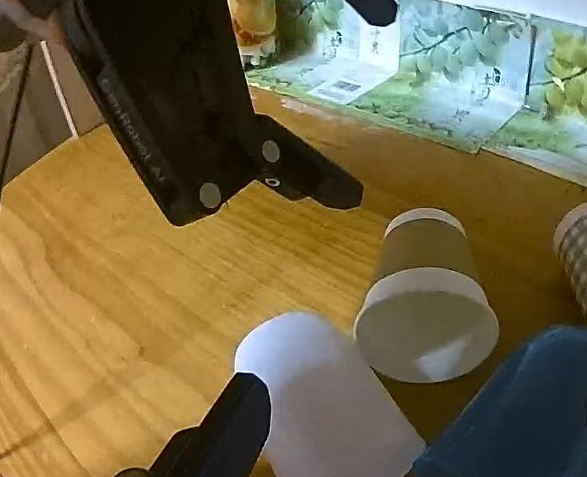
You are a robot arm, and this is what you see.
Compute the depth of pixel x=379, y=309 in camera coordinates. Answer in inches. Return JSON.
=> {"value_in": 9.3}
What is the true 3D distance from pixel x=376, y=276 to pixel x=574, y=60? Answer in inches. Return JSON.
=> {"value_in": 12.1}
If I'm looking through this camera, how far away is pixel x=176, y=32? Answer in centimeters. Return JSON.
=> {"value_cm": 13.6}
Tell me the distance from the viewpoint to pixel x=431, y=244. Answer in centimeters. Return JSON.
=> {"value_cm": 24.9}
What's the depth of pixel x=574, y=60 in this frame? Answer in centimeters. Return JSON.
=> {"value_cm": 37.8}
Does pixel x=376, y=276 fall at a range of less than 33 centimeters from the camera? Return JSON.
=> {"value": true}
